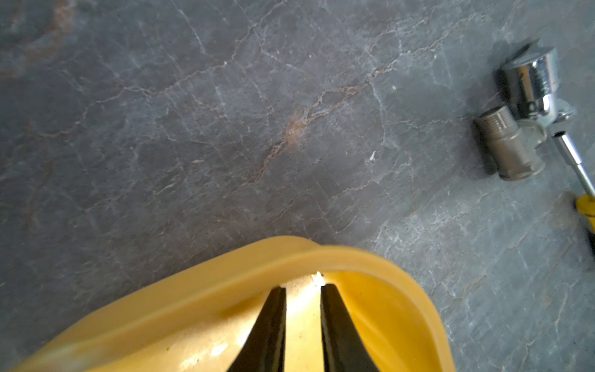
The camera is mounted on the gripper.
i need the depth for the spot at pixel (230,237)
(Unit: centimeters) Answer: 11.4 cm.
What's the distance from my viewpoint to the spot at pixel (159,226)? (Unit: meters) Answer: 0.104 m.
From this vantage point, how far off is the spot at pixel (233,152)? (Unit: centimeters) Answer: 11.4 cm.
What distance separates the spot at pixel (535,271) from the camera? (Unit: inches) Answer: 7.8 in.
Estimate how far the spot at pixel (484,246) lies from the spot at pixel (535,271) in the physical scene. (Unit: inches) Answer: 3.0 in.
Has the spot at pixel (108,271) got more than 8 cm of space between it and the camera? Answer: Yes.
